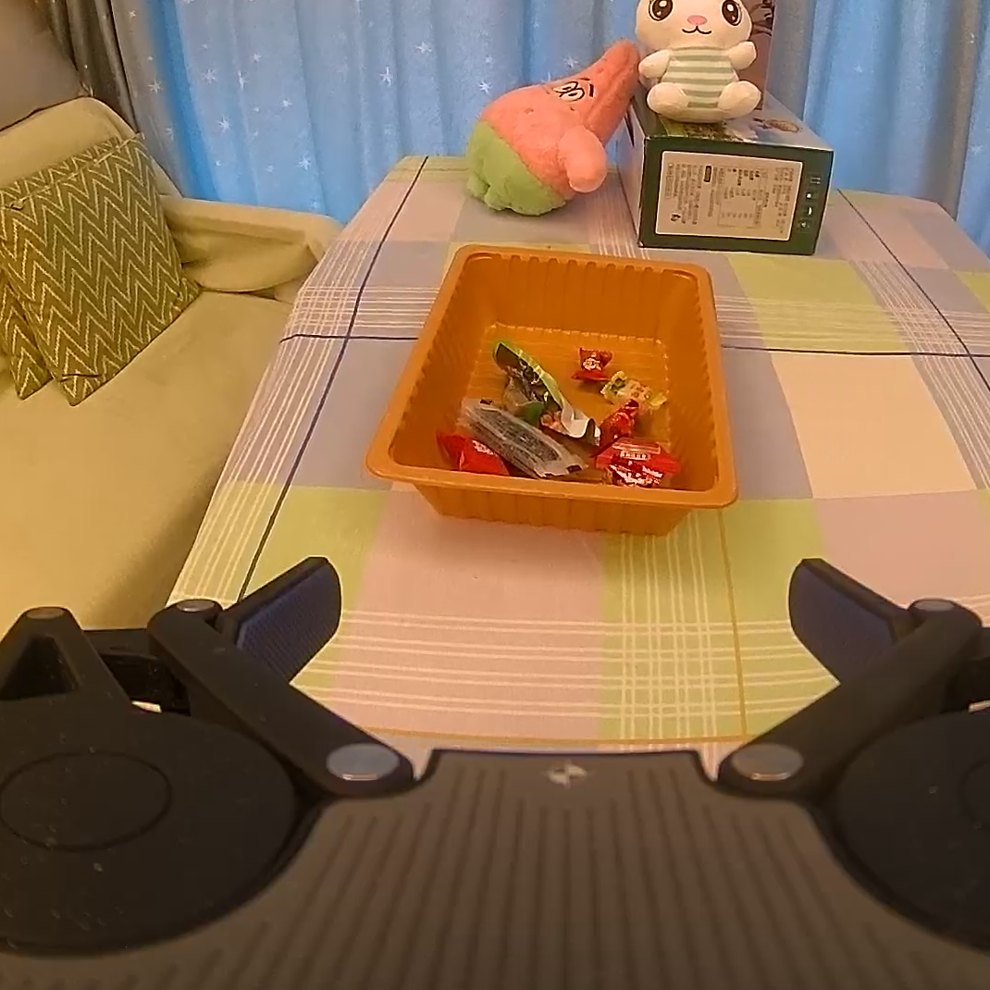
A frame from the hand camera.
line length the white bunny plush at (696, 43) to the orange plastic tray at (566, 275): 296 millimeters.
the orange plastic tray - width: 216 millimeters.
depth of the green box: 695 millimeters.
